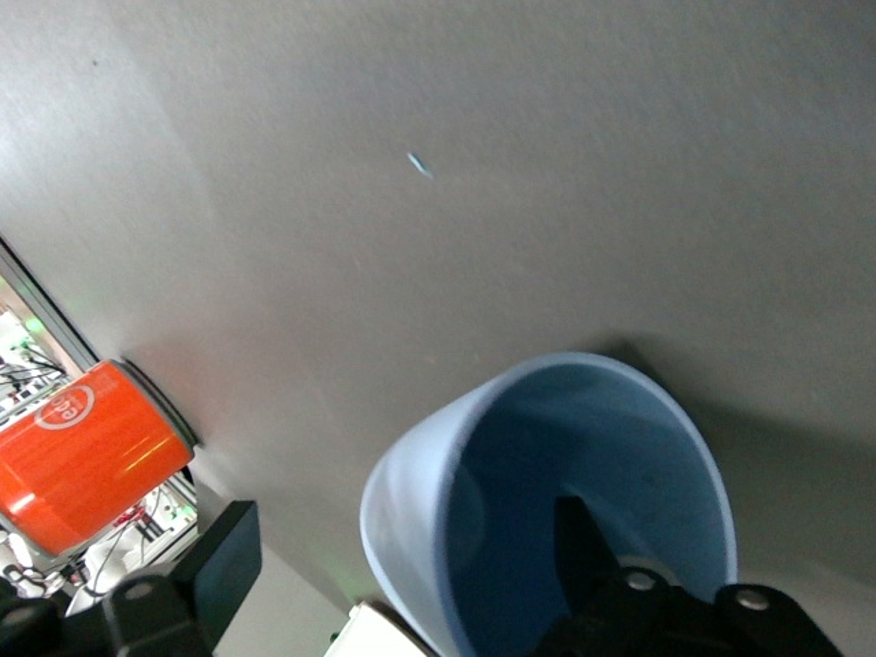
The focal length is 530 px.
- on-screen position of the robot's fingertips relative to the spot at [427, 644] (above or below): above
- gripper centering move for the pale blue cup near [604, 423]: right by 0.054 m, up by 0.040 m
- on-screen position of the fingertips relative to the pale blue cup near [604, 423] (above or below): below
